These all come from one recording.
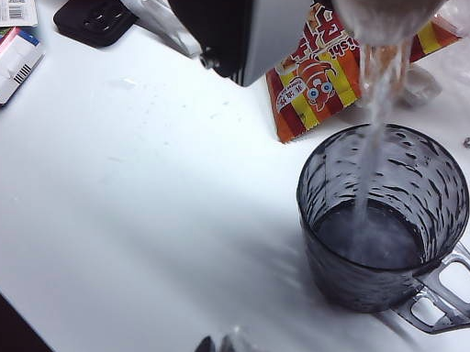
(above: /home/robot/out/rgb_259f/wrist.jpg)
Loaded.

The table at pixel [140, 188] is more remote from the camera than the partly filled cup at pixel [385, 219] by 6 cm.
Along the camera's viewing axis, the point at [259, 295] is 27 cm out.
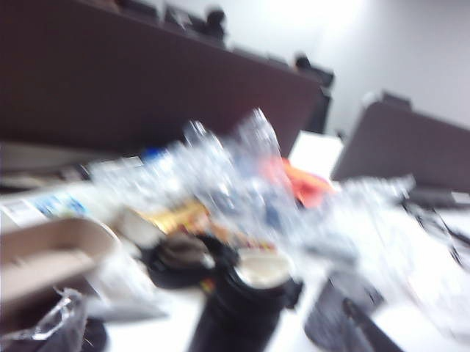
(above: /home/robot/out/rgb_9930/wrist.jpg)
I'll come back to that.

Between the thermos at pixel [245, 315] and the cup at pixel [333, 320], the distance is 28 cm.
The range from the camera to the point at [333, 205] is 62 cm.
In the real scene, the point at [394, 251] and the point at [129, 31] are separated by 67 cm, point to point.
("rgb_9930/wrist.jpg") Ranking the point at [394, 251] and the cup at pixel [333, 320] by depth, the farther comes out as the point at [394, 251].
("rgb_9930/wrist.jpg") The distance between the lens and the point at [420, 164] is 125 cm.
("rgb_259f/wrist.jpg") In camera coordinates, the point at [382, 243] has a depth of 26 cm.
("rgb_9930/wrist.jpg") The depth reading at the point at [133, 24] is 62 cm.
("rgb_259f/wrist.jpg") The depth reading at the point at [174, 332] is 27 cm.
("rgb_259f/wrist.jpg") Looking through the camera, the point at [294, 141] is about 32 cm away.
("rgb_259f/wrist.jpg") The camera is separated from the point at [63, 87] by 40 cm.
